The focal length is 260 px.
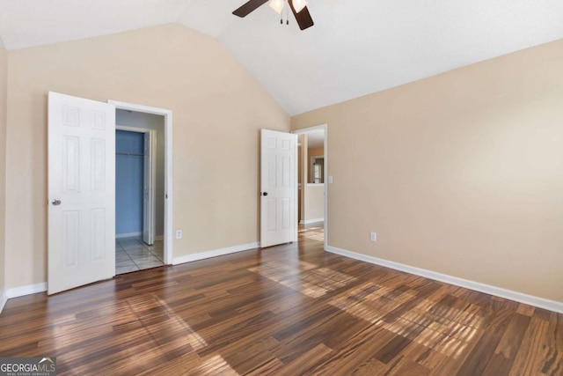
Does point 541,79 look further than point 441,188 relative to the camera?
No

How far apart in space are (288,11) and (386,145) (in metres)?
2.11

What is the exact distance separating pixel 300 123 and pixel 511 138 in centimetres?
308

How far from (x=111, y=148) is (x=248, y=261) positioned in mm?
2285

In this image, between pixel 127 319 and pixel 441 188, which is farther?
pixel 441 188

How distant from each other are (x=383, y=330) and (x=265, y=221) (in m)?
2.76

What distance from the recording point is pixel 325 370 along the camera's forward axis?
64.1 inches

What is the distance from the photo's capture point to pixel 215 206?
4.08 m

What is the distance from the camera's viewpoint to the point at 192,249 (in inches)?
151

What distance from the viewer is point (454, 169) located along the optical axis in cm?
298

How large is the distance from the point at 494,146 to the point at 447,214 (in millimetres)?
861

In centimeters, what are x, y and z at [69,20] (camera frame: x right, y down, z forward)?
(-207, -163, 254)

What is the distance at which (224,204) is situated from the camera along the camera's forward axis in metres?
4.19

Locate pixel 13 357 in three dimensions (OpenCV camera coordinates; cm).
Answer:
(-174, 110, 169)

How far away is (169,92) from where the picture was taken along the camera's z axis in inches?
141

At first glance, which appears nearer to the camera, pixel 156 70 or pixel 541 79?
pixel 541 79

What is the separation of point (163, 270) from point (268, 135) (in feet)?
8.72

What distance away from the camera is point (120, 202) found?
5293 millimetres

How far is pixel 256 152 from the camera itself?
4551mm

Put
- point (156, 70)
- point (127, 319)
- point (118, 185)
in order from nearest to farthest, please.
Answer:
point (127, 319) < point (156, 70) < point (118, 185)

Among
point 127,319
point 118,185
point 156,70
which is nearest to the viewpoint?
point 127,319

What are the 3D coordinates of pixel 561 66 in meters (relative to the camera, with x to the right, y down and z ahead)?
(2.52, -1.09, 2.35)

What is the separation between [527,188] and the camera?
2.53 m
